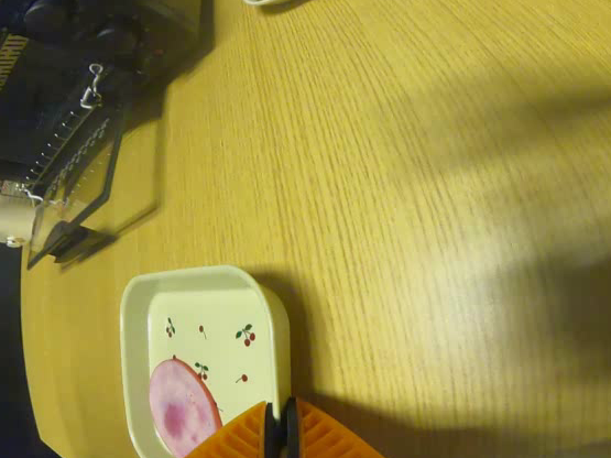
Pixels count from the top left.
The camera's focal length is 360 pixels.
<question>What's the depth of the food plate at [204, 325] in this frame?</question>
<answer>18.3 cm</answer>
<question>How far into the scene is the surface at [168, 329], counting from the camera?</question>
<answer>20.2 cm</answer>
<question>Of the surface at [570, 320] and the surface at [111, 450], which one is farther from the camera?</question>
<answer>the surface at [111, 450]</answer>
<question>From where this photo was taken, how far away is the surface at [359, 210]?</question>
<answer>15.8 cm</answer>
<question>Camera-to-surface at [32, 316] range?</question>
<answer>50.3 cm</answer>
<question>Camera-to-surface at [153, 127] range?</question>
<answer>29.1 cm</answer>
